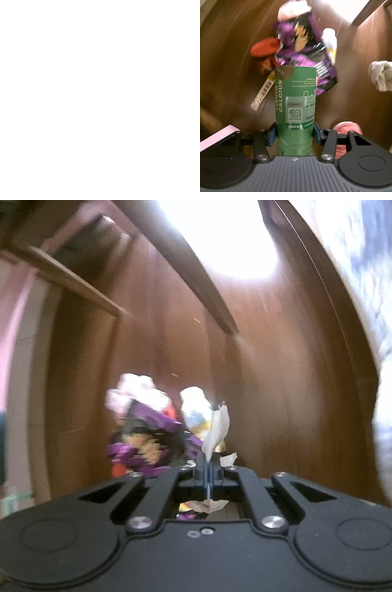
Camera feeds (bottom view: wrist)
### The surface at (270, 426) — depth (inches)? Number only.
16.7

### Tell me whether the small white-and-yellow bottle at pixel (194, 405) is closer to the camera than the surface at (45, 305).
Yes.

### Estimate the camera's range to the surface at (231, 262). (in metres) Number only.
0.526

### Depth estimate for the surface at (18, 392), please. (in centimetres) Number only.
61.7

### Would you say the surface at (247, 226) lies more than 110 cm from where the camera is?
No.

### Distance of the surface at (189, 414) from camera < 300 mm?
No.

